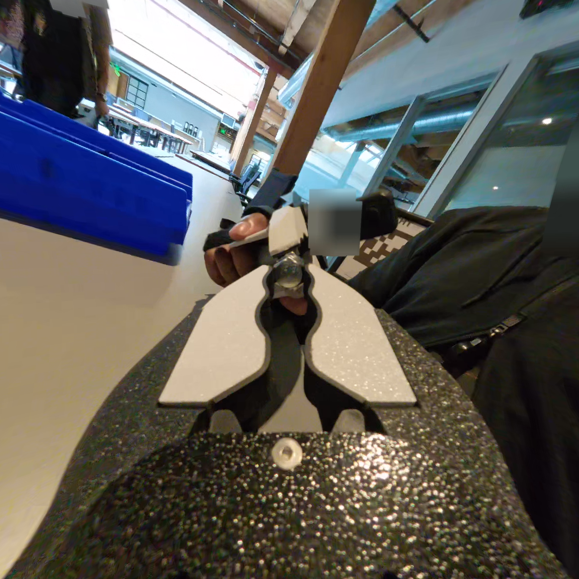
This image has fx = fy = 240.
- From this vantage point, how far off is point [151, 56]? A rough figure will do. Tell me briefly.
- It's about 481 cm away.
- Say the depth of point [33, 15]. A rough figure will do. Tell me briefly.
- The depth is 115 cm.
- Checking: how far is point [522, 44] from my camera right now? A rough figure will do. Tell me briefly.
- Estimated at 173 cm.
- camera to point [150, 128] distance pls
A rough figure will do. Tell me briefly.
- It's roughly 433 cm from the lens.
